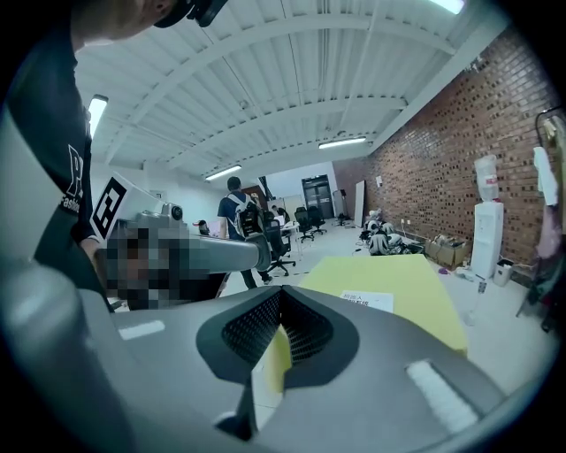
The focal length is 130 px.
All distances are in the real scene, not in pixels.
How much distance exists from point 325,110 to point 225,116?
176.9cm

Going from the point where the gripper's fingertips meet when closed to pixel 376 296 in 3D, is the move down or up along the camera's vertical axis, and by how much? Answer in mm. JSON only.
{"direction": "down", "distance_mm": 212}

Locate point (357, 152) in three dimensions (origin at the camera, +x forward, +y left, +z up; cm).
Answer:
(372.8, -240.1, 221.3)

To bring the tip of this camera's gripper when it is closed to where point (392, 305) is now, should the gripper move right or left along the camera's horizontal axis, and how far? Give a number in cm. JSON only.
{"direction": "right", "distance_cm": 34.9}

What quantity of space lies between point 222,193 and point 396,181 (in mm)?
5940

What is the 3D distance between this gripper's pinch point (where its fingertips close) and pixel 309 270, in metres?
2.36

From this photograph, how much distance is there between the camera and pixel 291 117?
81.63 inches

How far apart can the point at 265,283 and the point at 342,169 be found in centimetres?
585.2

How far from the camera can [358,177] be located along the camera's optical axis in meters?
5.01

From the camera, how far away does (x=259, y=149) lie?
339.3 cm

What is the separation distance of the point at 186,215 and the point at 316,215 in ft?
14.13

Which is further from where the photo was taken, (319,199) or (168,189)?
(319,199)

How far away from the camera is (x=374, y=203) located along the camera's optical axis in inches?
158.11

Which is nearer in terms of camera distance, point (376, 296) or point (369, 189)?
point (376, 296)

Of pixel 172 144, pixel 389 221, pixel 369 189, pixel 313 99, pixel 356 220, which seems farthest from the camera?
pixel 356 220

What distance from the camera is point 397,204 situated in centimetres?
277.5

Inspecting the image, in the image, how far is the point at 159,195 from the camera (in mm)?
2450

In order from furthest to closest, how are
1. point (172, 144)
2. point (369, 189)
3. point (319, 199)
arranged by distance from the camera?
1. point (319, 199)
2. point (369, 189)
3. point (172, 144)

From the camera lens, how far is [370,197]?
431.0cm

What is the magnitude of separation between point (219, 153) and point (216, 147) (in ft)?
1.10

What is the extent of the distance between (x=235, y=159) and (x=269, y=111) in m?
2.10

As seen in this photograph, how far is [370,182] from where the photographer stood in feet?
13.20

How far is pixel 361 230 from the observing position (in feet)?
13.71

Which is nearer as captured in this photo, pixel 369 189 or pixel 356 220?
pixel 369 189

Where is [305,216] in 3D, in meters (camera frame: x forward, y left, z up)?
(4.431, -0.738, 0.156)

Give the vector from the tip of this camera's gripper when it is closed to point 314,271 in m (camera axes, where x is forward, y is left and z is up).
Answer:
(0.604, -0.180, -0.228)

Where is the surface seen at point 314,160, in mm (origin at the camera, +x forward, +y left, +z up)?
(4000, -986, 1930)
